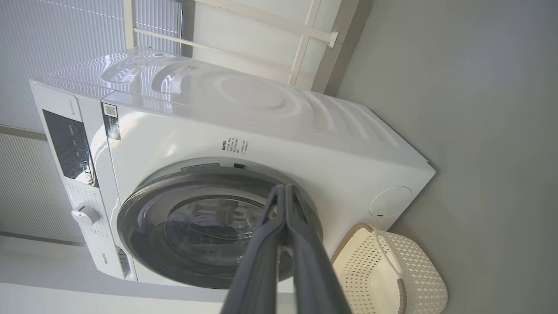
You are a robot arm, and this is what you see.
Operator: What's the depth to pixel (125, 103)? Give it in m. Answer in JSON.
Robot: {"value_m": 0.340}
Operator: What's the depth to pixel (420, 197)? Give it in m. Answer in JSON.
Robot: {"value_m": 0.511}
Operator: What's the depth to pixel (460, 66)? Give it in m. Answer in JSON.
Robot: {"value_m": 0.453}
